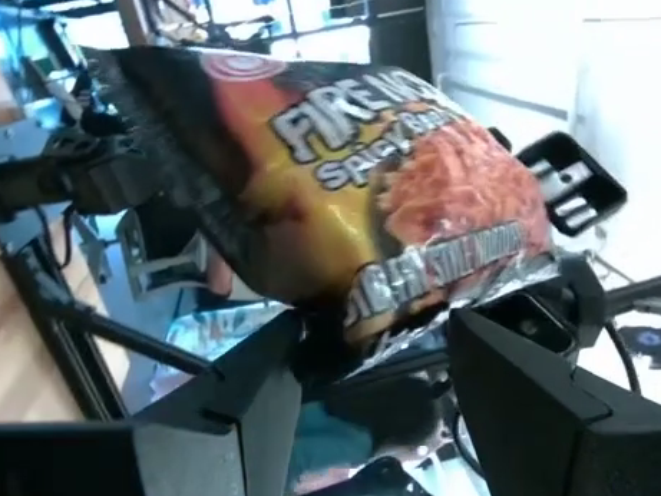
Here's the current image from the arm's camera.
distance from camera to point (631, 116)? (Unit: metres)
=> 1.725
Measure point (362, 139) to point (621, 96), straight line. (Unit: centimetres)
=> 203.2
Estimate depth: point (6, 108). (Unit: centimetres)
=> 52.8
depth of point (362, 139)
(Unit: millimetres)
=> 114
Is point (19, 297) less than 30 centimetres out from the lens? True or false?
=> False.
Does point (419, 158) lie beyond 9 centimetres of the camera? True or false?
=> True.
